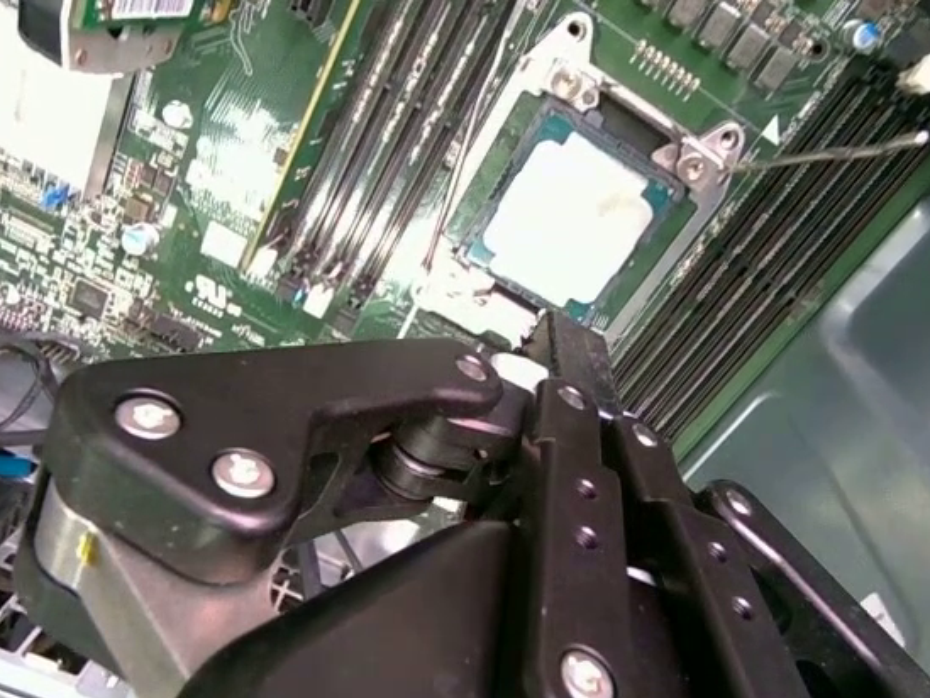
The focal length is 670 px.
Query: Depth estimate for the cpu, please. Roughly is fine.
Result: 8 inches.
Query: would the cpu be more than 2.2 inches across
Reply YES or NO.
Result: NO
